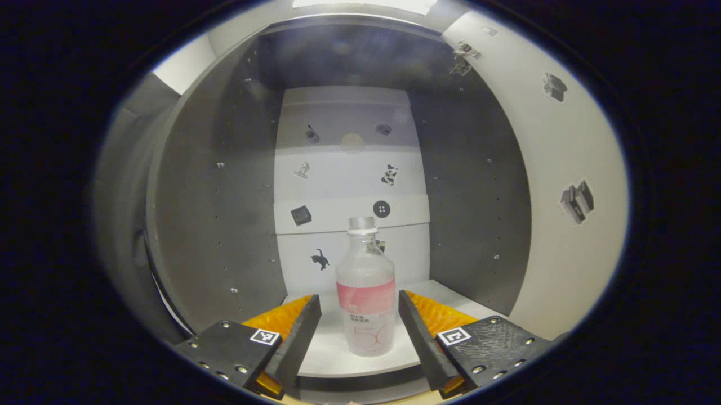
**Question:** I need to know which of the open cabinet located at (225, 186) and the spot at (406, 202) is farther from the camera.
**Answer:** spot at (406, 202)

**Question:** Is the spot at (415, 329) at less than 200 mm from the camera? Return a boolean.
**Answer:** true

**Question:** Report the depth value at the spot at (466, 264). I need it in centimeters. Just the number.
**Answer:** 27.8

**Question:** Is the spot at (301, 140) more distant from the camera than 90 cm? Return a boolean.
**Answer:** false

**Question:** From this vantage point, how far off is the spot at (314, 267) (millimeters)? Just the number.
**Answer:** 377

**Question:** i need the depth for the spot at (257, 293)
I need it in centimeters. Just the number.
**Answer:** 21.2

